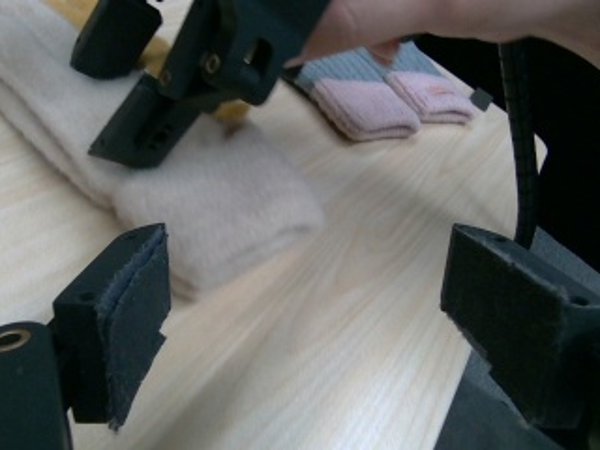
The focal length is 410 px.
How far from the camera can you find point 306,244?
8.03 inches

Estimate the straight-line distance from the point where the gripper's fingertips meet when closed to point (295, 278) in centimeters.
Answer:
7.8

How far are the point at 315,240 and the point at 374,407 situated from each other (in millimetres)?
82

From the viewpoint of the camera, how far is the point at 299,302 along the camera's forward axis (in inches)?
7.11

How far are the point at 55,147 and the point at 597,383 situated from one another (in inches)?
7.38

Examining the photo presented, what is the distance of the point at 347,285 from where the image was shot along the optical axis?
0.198 m

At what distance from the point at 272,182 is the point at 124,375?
0.404ft

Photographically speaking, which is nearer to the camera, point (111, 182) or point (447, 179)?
point (111, 182)

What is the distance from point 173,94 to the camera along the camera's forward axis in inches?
4.80

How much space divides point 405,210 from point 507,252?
0.570ft

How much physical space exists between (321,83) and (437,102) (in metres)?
0.117

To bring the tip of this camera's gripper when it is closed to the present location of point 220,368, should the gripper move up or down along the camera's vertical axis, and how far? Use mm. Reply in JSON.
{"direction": "down", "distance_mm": 46}

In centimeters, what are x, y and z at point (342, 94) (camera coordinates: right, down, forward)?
(2.9, -9.0, 28.3)

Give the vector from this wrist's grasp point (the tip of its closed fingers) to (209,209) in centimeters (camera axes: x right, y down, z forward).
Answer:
(-3.9, -1.3, 5.0)

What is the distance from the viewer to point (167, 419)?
5.11 inches

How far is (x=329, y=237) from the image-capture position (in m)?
0.214

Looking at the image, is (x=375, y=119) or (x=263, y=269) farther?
(x=375, y=119)

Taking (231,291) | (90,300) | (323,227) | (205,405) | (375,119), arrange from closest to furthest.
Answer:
1. (90,300)
2. (205,405)
3. (231,291)
4. (323,227)
5. (375,119)

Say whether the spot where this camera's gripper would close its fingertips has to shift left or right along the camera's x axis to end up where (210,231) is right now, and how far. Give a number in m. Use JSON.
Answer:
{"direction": "left", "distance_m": 0.038}

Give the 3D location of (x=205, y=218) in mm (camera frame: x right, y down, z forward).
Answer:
(-38, -3, 160)

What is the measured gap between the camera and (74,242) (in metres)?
0.153

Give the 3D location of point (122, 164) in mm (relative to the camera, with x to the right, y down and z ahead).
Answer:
(-66, -23, 146)

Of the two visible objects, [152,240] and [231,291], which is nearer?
[152,240]

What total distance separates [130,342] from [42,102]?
13.8 centimetres

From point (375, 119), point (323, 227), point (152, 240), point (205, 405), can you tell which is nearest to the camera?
point (152, 240)

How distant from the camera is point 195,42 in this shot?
11.2 cm

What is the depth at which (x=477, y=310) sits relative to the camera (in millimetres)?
91
